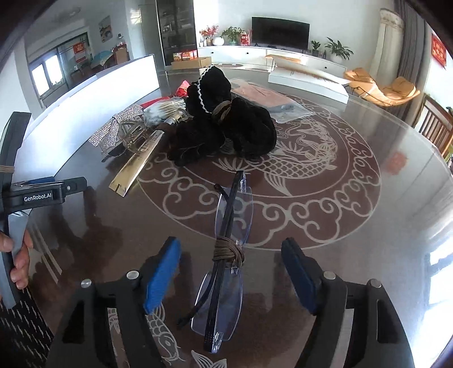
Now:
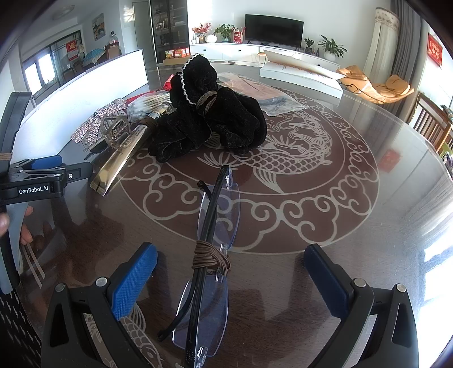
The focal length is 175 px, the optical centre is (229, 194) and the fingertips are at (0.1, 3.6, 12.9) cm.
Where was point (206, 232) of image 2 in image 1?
[224, 228]
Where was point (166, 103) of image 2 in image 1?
[181, 110]
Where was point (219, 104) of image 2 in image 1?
[233, 114]
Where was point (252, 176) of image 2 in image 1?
[263, 180]
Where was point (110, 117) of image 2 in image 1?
[127, 122]
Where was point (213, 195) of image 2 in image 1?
[230, 197]
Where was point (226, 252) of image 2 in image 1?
[241, 248]
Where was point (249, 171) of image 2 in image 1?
[260, 175]
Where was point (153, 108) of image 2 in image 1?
[169, 114]
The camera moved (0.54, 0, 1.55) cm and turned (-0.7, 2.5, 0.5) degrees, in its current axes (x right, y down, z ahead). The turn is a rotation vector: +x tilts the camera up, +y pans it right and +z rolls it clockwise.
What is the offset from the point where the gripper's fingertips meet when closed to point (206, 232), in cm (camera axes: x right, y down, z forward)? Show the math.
Same point in image 1: (224, 228)
Lens distortion: too large to triangulate
Depth by eye ≈ 9.5 cm
Right of the camera = (x − centre x) × depth / focal length = (206 − 229) × 9.5 / 175 = -1.2 cm
Down from the camera = (y − centre y) × depth / focal length = (232 − 194) × 9.5 / 175 = 2.1 cm
From the fingertips = (right, down, depth) − fingertips = (-1.2, 2.1, 9.5) − (0.1, 3.6, 12.9) = (-1.3, -1.5, -3.4) cm
Between the fingers? no
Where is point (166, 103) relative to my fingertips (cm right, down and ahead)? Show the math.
Same point in image 1: (181, 110)
Lens distortion: too large to triangulate
Depth by eye ≈ 20.1 cm
Right of the camera ≈ -8.5 cm
Down from the camera ≈ -12.2 cm
From the fingertips = (right, down, depth) − fingertips = (-8.5, -12.2, 20.1) − (0.1, 3.6, 12.9) = (-8.6, -15.8, 7.2) cm
Between the fingers? no
